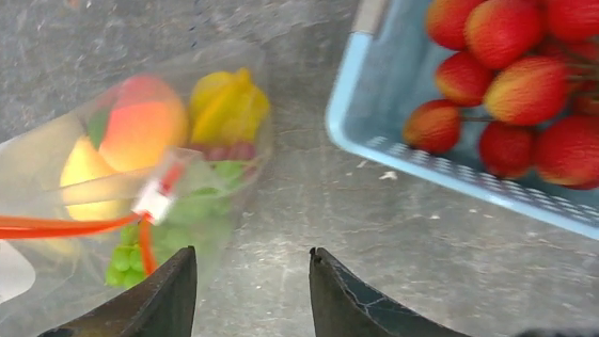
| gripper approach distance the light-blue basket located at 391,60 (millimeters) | 185 |
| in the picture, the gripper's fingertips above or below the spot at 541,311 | above |
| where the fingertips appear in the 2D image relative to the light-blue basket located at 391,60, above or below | below |
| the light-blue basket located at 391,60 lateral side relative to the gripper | right |
